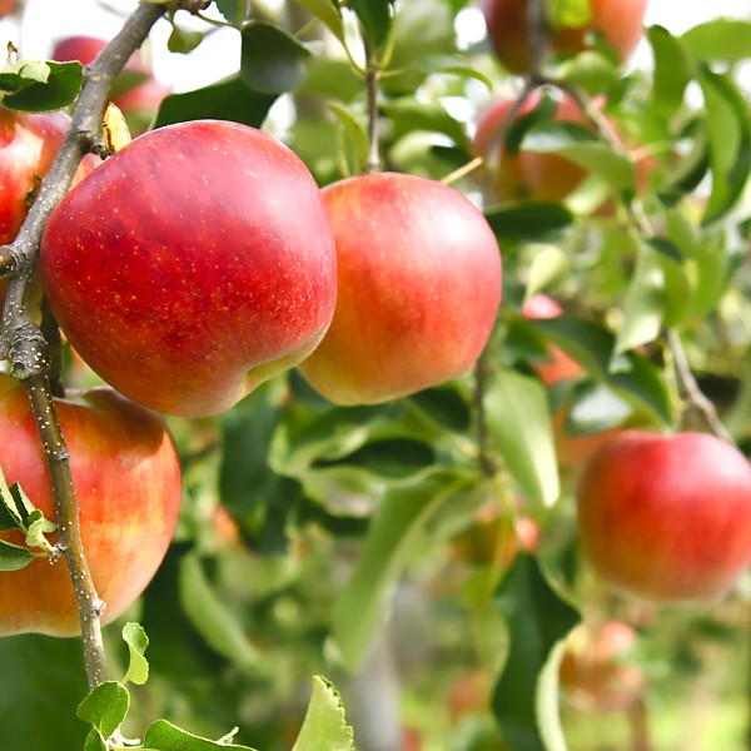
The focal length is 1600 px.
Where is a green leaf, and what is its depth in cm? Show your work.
Location: (386, 557)
Endpoints: (341, 652), (436, 467)
Span in pixels = √((436 - 341)² + (652 - 467)²) = 208 px
Real span ≈ 9.1 cm
Depth = focal length × real span / span in pixels = 1600 × 9.1 / 208 = 70.0 cm
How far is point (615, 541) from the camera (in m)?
0.685
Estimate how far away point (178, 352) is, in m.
0.445
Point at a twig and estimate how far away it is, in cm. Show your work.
Location: (372, 112)
Endpoints: (366, 36), (374, 172)
Span in pixels = √((374 - 366)² + (172 - 36)²) = 136 px
Real span ≈ 4.6 cm
Depth = focal length × real span / span in pixels = 1600 × 4.6 / 136 = 54.1 cm
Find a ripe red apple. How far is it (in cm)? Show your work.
Location: (193, 265)
Endpoints: (78, 351), (311, 178)
Span in pixels = √((311 - 78)² + (351 - 178)²) = 290 px
Real span ≈ 8.0 cm
Depth = focal length × real span / span in pixels = 1600 × 8.0 / 290 = 44.1 cm
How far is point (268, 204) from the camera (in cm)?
44.6
